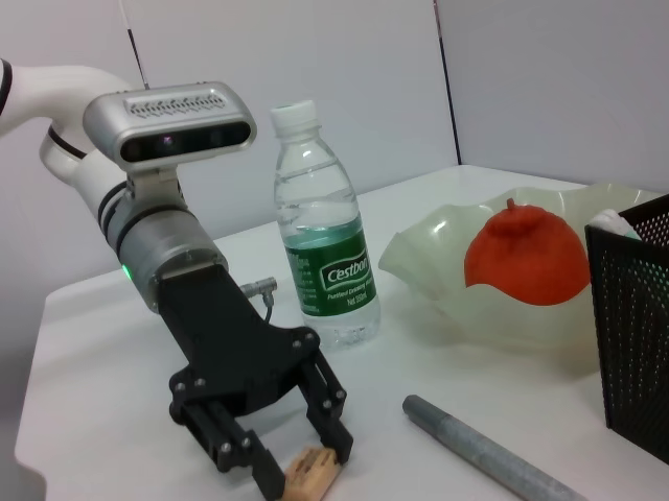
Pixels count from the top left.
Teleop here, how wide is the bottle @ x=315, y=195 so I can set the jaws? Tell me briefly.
Around 5.8 centimetres, I'd say.
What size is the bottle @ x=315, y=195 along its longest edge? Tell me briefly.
17.5 centimetres, roughly.
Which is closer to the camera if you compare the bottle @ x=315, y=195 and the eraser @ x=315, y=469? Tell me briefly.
The eraser, it seems.
